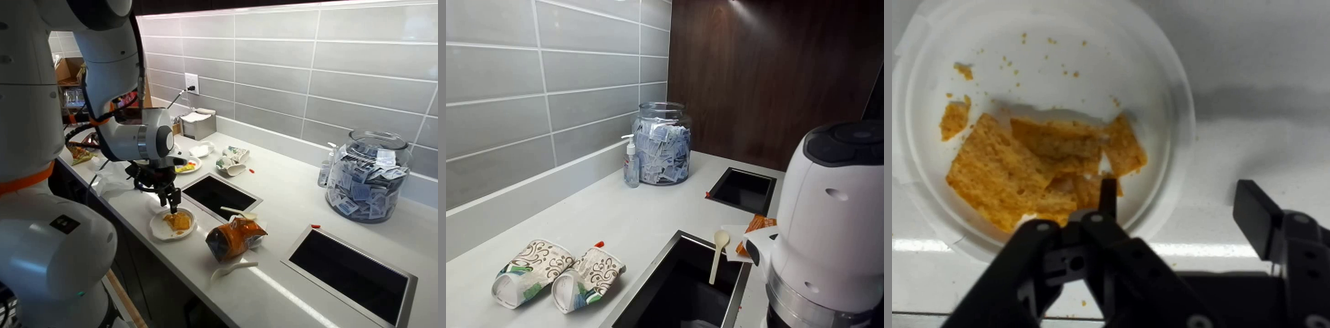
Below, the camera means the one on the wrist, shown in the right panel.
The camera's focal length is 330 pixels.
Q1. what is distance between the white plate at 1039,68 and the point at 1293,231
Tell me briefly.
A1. Best guess: 5.1 inches.

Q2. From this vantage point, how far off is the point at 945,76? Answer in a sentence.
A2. It's about 6.6 inches away.

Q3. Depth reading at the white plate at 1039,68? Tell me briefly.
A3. 6.4 inches or so.

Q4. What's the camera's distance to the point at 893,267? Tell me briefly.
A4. Estimated at 8.1 inches.

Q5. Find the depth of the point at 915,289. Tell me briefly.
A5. 8.2 inches or so.

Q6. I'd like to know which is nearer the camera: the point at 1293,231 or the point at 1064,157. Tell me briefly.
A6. Should be the point at 1293,231.

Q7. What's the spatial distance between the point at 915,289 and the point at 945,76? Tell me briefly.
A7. About 5.2 inches.

